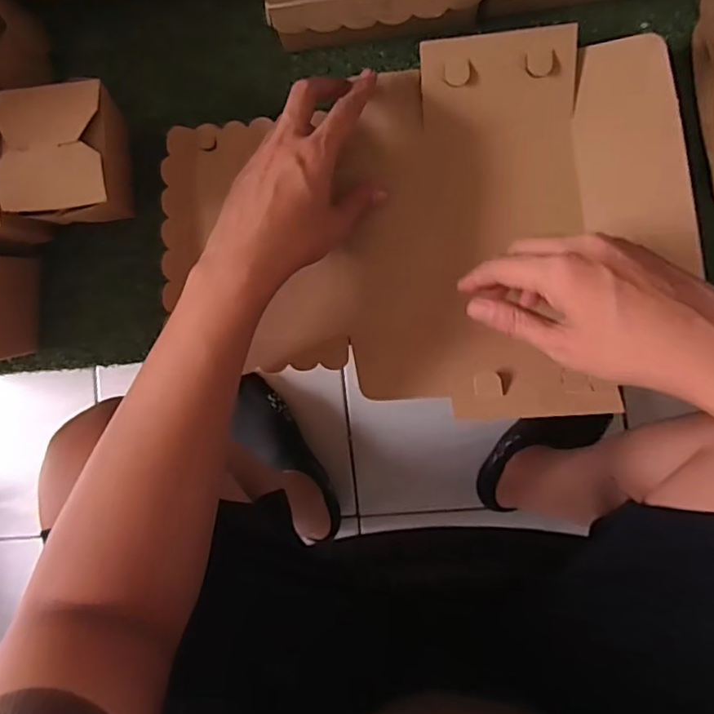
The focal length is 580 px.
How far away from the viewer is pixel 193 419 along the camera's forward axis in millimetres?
368

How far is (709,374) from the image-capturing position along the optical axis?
322 millimetres

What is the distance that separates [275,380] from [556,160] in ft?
1.813

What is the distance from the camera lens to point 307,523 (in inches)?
31.01

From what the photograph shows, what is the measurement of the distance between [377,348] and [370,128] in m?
0.183

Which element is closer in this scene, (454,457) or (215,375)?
(215,375)

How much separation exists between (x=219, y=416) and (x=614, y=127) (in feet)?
1.243

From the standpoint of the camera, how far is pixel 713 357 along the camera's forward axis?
0.319 metres

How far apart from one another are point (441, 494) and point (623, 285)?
610mm

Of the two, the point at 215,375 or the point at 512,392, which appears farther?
the point at 512,392

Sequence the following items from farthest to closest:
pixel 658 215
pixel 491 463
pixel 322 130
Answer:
pixel 491 463 → pixel 658 215 → pixel 322 130

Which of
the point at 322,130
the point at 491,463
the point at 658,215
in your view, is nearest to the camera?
the point at 322,130

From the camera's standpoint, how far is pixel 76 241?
483 mm

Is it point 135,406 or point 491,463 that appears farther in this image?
point 491,463

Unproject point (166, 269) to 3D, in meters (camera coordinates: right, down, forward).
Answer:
(-0.158, -0.073, 0.461)

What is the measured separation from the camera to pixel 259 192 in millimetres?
387

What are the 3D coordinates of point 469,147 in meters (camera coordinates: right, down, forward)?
(0.091, -0.172, 0.461)

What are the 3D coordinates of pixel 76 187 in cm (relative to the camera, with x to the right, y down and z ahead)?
(-20.7, -12.5, 39.6)

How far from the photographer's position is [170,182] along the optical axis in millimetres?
461

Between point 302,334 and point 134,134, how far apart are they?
0.796 ft

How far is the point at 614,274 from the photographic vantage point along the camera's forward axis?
338 mm

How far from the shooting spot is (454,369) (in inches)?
18.13

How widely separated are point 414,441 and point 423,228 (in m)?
0.484
